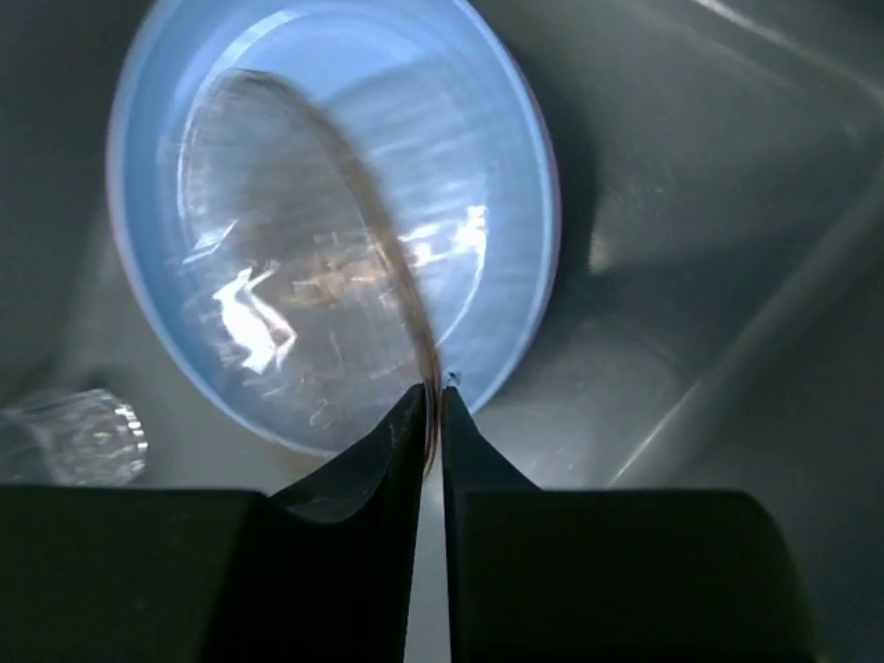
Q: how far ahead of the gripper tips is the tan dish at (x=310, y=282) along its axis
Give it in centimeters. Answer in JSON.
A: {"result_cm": 8.7}
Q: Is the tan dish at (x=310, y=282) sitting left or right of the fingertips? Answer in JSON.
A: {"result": "left"}
